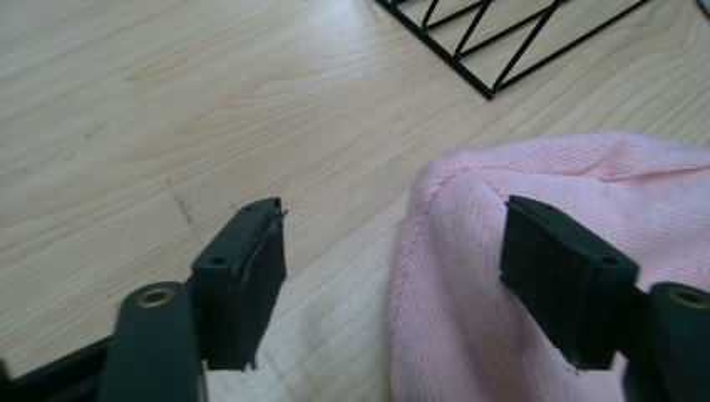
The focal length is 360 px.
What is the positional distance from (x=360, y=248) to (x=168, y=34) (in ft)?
0.62

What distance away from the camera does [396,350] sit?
0.425 feet

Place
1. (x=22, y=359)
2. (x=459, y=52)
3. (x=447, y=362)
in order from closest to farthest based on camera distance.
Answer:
(x=447, y=362), (x=22, y=359), (x=459, y=52)

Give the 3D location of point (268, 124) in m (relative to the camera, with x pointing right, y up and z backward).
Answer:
(-0.048, 0.042, -0.200)

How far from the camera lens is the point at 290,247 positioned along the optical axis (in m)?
0.17

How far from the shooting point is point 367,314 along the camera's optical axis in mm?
155

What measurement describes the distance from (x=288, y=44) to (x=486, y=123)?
0.427 feet

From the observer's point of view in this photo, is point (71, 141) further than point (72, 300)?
Yes

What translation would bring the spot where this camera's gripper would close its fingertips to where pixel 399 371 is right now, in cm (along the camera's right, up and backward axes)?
(0.5, -5.1, -1.1)

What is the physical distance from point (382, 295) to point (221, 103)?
14.0 centimetres

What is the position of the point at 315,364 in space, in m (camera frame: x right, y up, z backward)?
(-0.016, -0.066, -0.146)

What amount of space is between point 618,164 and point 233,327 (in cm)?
17.2

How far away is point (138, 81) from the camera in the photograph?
21.3cm

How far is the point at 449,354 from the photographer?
0.11 m

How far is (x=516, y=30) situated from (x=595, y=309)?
0.22m

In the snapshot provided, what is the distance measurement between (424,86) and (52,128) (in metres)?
0.21

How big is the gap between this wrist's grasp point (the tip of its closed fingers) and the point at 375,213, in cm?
6.3

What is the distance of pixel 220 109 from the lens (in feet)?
0.67

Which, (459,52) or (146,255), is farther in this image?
(459,52)

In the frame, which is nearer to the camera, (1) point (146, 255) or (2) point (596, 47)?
(1) point (146, 255)

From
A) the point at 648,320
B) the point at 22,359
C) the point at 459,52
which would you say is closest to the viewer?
the point at 648,320

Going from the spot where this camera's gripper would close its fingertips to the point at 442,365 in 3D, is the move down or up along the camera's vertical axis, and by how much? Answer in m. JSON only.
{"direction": "down", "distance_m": 0.041}

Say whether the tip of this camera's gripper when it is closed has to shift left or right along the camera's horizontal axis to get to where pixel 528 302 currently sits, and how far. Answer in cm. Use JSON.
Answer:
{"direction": "right", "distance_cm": 3.2}

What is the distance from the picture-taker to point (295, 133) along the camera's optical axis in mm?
198

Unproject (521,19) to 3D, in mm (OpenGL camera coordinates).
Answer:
(111, 121, -240)

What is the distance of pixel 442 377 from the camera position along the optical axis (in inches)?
4.14

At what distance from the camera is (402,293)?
0.441 ft
